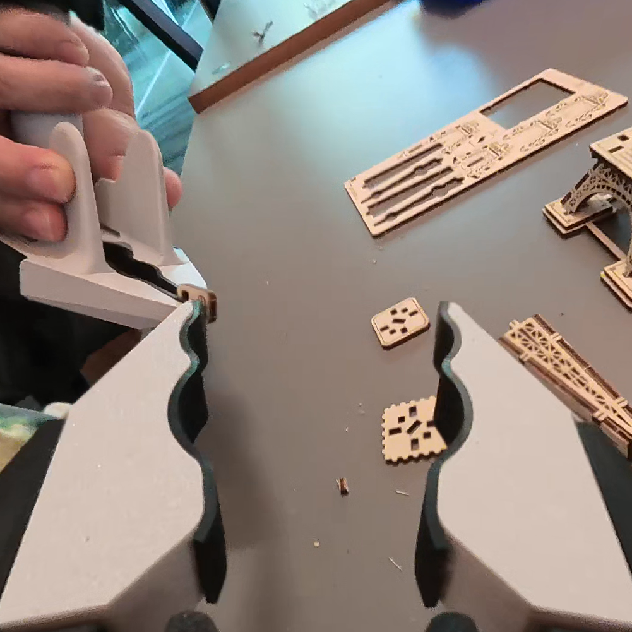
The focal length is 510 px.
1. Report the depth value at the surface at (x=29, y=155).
16.7 centimetres.
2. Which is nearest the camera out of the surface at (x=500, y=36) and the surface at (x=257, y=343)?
The surface at (x=257, y=343).
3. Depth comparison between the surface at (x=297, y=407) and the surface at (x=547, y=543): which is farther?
The surface at (x=297, y=407).
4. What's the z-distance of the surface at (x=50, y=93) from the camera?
19.1 centimetres.
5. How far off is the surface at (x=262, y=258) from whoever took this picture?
37.7 centimetres.
